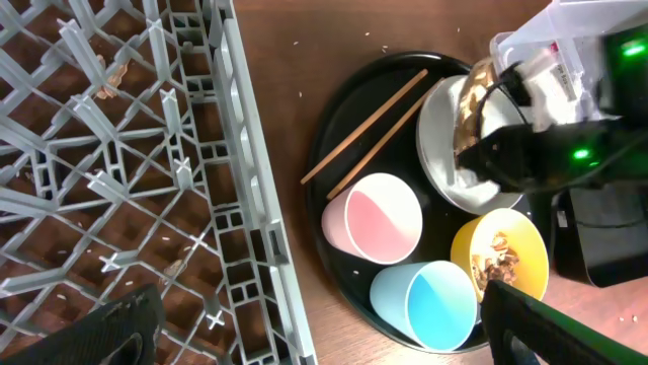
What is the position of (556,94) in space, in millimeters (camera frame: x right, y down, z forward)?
(213, -81, 299)

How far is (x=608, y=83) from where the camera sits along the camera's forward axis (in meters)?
0.246

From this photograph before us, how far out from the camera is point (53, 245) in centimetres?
26.4

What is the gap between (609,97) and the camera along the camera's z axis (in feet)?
0.815

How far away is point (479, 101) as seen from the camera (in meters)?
0.343

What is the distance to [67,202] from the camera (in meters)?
0.269

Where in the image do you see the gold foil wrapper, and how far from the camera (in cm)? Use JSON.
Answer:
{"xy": [471, 101], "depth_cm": 34.8}

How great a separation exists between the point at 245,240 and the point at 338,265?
102 mm

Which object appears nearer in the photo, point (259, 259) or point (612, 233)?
point (259, 259)

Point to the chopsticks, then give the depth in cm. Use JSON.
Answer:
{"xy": [365, 126], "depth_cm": 38.0}

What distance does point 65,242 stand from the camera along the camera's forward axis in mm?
267

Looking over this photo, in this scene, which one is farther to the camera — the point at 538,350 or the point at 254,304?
the point at 254,304

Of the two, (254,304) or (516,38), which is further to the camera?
(516,38)

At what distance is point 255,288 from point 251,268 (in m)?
0.019

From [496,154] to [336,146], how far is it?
16.4 cm

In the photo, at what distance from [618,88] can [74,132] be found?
0.434 meters

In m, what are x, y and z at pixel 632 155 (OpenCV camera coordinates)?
(0.239, -0.021, 0.252)

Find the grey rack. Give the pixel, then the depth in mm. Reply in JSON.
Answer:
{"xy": [133, 173], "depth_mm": 290}

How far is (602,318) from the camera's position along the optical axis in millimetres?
480

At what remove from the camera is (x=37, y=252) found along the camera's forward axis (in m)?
0.260
